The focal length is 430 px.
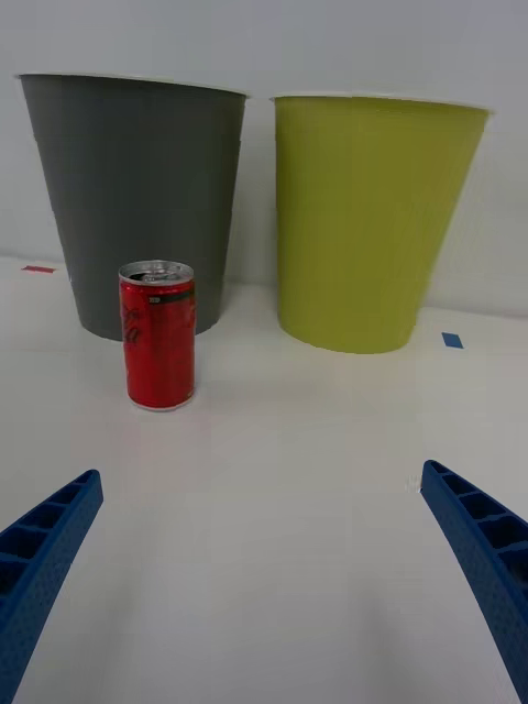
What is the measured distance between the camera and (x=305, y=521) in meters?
0.247

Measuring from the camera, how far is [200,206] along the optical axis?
391 mm

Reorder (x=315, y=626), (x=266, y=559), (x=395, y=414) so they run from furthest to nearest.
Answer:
(x=395, y=414)
(x=266, y=559)
(x=315, y=626)

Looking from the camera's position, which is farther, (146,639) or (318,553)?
(318,553)

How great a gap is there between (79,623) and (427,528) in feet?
0.613

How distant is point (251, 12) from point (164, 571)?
0.544 m

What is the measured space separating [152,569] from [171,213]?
283 mm

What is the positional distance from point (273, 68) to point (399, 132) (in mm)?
235

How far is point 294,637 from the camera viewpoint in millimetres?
190

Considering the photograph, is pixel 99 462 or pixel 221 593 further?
pixel 99 462

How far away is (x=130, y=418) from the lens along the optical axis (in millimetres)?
321

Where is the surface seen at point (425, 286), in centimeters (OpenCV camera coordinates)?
(16.4, -6.7, 43.5)

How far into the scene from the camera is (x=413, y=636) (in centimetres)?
19.4

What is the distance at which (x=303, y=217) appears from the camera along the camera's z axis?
0.397 meters

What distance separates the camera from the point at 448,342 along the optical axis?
0.480 metres

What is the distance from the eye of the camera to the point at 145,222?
0.373 metres

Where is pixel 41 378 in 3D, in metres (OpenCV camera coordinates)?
(-0.186, 0.022, 0.360)

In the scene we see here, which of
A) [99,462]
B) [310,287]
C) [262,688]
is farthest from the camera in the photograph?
[310,287]

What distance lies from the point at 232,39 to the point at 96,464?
1.561ft

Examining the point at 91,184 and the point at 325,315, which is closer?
the point at 91,184

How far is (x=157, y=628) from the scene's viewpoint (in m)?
0.190

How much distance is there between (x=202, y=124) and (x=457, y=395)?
316 mm

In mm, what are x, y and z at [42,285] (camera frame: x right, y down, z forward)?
(-285, -87, 554)
